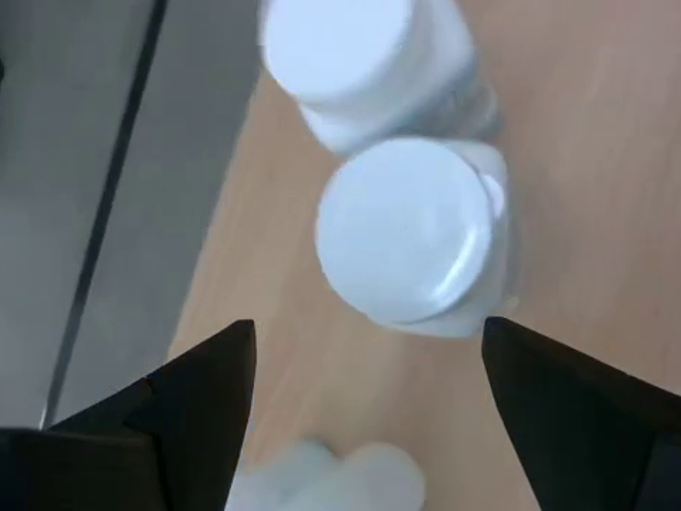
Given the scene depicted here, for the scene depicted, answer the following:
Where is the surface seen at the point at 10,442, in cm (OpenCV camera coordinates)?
(-2.6, 1.5, 3.4)

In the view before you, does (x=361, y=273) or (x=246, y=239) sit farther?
(x=246, y=239)

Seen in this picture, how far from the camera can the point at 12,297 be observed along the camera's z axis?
4.589 ft

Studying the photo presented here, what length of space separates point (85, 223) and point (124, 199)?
5.64 inches

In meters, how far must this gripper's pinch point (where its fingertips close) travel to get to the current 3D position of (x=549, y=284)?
0.078

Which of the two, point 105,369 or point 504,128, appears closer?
point 504,128

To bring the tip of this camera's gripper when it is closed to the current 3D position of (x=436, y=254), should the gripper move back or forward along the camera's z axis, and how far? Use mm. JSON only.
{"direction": "back", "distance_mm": 22}

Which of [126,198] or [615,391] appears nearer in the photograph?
[615,391]

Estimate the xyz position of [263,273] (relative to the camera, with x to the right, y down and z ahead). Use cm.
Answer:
(-3.4, 0.8, 20.0)

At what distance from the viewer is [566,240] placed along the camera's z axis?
0.156 m

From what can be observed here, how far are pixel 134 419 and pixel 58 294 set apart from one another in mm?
1483

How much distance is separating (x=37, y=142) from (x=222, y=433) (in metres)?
1.611

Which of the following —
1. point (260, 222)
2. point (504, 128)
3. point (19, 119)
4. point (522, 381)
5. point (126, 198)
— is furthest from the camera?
point (19, 119)

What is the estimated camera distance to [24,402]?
1.364 metres

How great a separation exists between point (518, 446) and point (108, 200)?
53.84 inches

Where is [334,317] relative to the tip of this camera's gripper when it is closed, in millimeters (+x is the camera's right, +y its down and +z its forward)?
(-9, 5, 75)

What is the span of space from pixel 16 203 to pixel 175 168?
63.6 cm

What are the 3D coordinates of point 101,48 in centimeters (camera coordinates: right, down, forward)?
(-66.9, -57.8, 126.1)

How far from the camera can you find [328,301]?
0.186m

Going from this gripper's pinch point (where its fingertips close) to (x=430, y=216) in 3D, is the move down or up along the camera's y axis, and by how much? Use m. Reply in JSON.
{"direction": "up", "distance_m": 0.028}

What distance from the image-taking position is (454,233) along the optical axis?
0.087 meters

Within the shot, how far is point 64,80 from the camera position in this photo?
1.322 meters

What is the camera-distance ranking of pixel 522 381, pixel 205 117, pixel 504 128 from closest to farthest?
pixel 522 381 < pixel 504 128 < pixel 205 117

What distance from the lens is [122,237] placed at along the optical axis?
4.066ft

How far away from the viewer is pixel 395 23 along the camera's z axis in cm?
8.9

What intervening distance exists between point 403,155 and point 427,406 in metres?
0.108

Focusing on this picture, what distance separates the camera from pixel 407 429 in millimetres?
168
